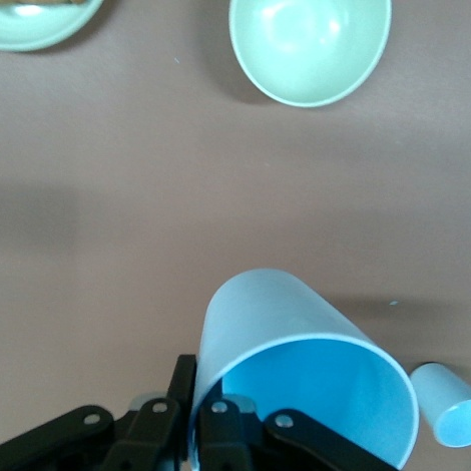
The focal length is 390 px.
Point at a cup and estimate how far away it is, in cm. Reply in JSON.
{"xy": [459, 416], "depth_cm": 47.1}
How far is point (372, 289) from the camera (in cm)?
47.9
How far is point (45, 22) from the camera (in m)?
0.338
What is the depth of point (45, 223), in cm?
41.4
